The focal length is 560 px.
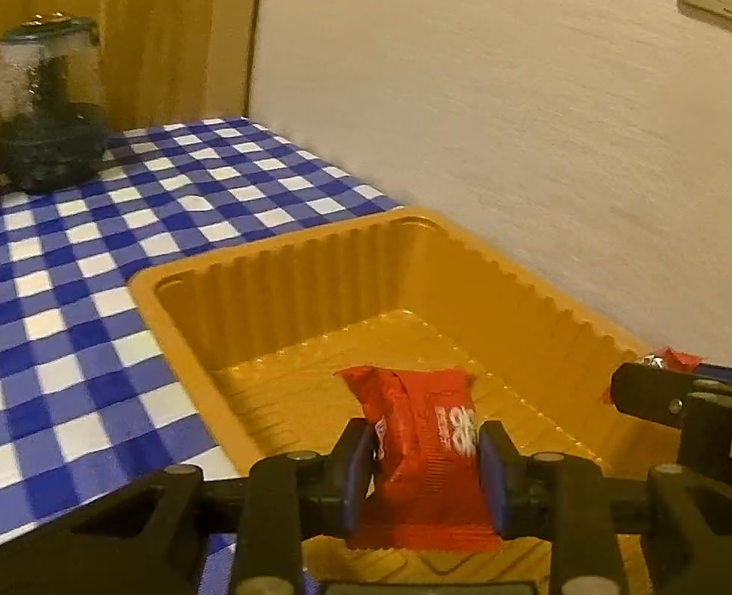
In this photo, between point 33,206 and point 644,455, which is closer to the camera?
point 644,455

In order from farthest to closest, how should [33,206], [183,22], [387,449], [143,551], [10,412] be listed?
[183,22] → [33,206] → [10,412] → [387,449] → [143,551]

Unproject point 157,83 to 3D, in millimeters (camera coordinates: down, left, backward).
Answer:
(-258, 259, -612)

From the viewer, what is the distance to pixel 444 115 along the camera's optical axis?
46.7 cm

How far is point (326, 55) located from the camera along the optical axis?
0.565m

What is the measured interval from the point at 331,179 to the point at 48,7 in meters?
0.378

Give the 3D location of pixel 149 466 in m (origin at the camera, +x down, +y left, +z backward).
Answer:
(0.084, 0.111, -0.258)

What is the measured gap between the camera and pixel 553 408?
1.017 feet

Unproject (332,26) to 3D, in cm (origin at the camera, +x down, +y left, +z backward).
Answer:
(-28.8, 4.1, -54.5)

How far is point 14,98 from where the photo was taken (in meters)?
0.420

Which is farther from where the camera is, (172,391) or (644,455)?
(172,391)

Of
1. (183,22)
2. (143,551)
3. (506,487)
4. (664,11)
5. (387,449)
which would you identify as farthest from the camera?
(183,22)

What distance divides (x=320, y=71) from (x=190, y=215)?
230mm

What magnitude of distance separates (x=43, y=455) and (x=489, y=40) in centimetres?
42.3

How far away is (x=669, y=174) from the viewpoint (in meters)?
0.327

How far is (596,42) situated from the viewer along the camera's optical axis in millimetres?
338

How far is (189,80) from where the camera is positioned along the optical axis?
0.639 meters

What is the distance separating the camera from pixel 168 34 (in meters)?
0.586

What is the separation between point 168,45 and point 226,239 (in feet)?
1.051

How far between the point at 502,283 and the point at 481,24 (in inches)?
8.97

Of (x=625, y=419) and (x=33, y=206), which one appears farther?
(x=33, y=206)

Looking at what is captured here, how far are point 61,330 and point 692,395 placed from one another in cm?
35.3

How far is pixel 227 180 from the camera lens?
0.538 metres
